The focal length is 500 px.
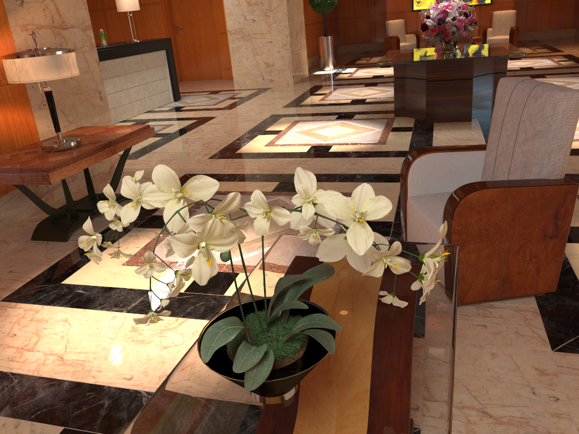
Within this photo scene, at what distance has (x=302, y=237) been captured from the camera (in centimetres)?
100

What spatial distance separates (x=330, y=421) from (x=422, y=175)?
6.02 feet

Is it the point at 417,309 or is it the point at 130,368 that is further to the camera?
the point at 130,368

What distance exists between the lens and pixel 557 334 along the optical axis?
2.11 m

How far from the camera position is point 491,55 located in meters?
5.52

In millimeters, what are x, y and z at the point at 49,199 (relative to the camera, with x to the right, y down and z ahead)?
(-2074, 19, 4330)

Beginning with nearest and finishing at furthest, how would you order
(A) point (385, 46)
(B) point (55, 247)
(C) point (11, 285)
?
(C) point (11, 285), (B) point (55, 247), (A) point (385, 46)

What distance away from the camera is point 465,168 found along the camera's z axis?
2.74 meters

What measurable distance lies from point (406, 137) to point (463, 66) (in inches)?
43.6

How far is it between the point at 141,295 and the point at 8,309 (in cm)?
72

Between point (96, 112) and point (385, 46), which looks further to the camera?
point (385, 46)

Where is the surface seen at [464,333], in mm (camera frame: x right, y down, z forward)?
(760, 592, 2177)

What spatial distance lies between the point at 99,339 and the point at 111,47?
20.3 ft

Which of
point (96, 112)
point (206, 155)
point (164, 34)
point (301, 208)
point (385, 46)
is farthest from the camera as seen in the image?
point (385, 46)

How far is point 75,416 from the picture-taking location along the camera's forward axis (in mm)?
1913

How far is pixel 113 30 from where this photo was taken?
12341 mm

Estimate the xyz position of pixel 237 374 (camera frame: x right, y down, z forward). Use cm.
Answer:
(-13, 43, 123)

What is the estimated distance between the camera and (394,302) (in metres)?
1.17

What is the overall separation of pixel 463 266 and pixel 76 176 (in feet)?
12.1

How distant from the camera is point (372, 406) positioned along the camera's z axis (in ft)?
3.83

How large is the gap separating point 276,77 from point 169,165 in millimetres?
5596

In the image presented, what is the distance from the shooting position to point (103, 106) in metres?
5.01

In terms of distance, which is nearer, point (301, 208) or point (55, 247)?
point (301, 208)
